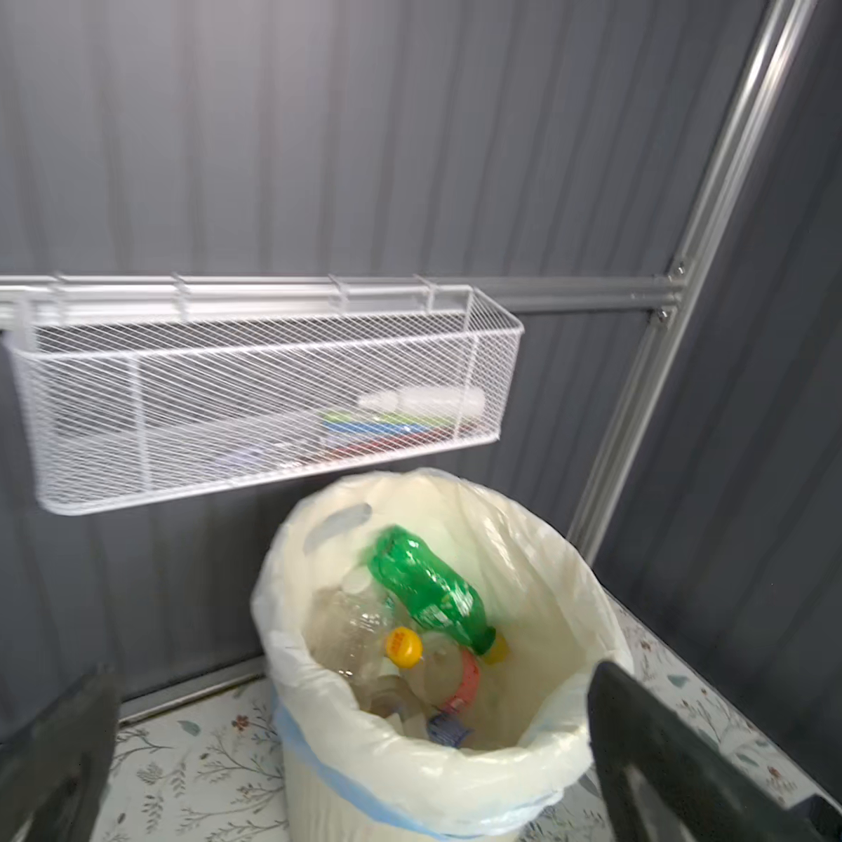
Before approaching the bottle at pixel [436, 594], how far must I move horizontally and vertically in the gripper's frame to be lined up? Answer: 9.0 cm to the right and 27.0 cm down.
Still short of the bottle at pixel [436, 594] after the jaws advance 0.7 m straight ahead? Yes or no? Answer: No.
